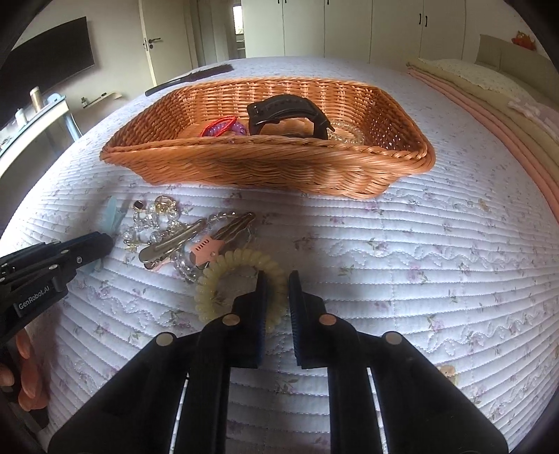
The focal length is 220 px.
<question>From where this photo was taken, how far away is pixel <424, 211>? Give it in cm.</question>
<answer>16.0 centimeters</answer>
<question>From where this photo was taken, how far away is pixel <268, 211>? Give it in cm.</question>
<answer>16.5 centimeters</answer>
<question>From where this photo was taken, how far away is pixel <378, 55>? Give it in cm.</question>
<answer>128.1 centimeters</answer>
